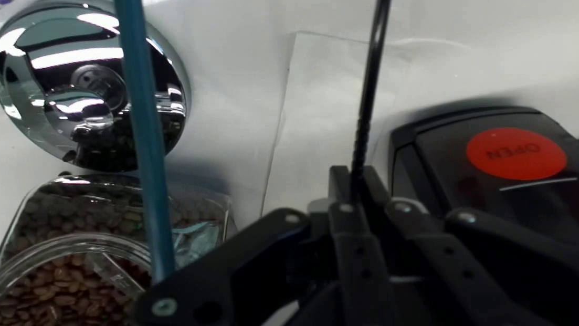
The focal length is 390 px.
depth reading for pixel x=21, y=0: 0.233 m
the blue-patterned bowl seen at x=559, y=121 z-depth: Not in this picture
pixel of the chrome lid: x=77, y=81
